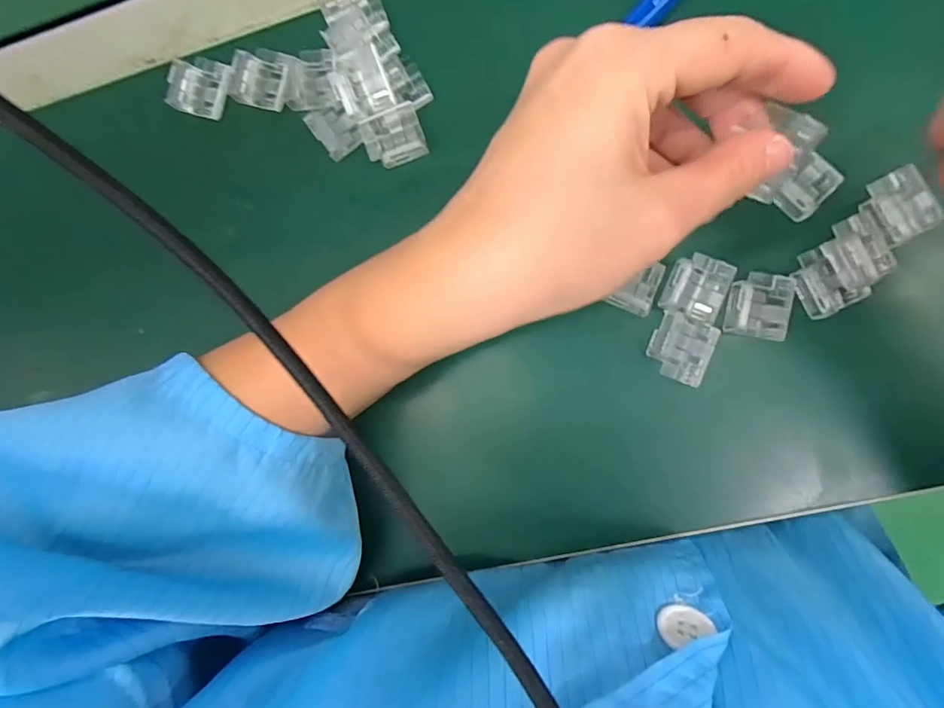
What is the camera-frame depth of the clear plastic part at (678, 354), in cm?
22.2
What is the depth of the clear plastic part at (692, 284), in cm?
21.9
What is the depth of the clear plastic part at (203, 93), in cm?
25.0
